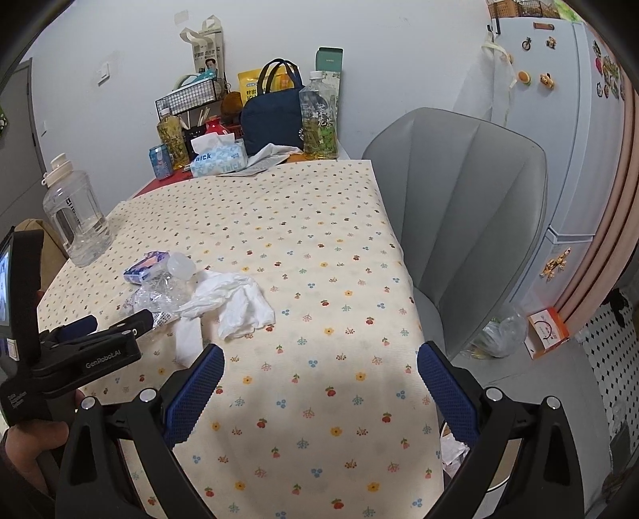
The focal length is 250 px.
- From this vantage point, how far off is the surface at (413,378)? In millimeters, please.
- About 173 mm.
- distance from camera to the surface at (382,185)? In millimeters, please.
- About 589 mm.
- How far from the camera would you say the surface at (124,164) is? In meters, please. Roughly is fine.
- About 0.86 m.
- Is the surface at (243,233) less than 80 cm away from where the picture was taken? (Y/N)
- Y.
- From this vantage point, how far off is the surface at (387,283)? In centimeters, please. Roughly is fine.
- About 25 cm.
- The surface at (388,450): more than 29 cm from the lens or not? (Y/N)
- N.
